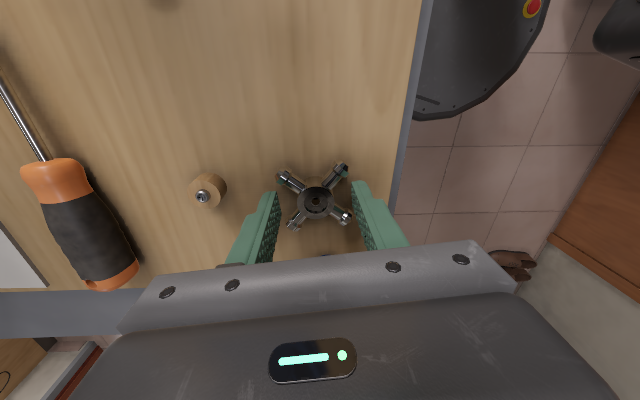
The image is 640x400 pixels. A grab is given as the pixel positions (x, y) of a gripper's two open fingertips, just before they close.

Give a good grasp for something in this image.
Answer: [[181, 167], [235, 207]]

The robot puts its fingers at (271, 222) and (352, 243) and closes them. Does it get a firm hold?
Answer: No

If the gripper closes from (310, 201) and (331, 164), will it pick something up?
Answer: No

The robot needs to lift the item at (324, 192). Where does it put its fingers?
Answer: [[270, 194], [354, 191]]

